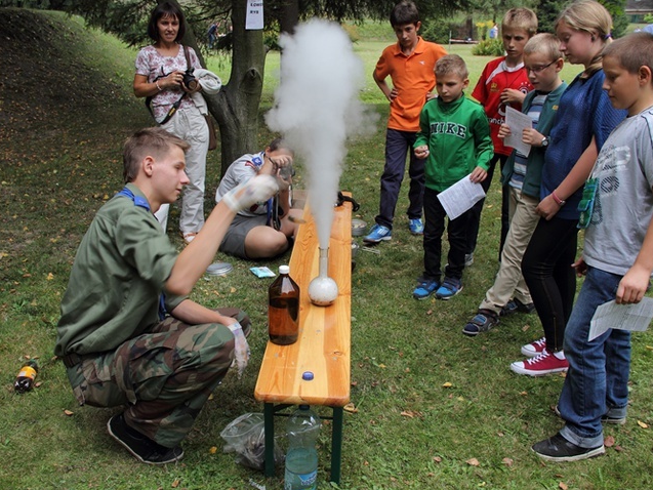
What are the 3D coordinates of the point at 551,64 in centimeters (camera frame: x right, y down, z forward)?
(145, -117, 374)

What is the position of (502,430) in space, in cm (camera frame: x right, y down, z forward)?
(102, 107, 334)

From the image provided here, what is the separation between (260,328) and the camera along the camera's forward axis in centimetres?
438

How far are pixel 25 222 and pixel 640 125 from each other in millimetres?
6002

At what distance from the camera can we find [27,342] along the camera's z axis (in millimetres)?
4071

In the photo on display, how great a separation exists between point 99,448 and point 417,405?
1845 mm

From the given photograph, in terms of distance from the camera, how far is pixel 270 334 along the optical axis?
309 cm

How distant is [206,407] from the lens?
3428 millimetres

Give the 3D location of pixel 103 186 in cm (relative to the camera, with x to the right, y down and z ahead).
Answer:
(-299, -79, 766)

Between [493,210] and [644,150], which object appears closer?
[644,150]

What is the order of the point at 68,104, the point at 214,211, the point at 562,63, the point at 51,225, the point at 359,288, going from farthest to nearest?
the point at 68,104 > the point at 51,225 > the point at 359,288 > the point at 562,63 > the point at 214,211

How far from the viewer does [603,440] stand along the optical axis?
316 cm

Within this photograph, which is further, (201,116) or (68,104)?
(68,104)

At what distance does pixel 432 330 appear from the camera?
14.5 ft

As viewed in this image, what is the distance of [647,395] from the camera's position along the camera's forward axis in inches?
143

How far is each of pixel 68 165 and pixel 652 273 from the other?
7.97 metres

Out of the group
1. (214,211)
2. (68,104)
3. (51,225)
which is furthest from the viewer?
(68,104)

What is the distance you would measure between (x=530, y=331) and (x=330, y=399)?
233 centimetres

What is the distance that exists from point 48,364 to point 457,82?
11.9 ft

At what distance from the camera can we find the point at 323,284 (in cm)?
344

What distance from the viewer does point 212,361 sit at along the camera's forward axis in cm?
277

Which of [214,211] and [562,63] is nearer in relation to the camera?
[214,211]

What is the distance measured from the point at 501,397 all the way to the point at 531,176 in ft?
4.78
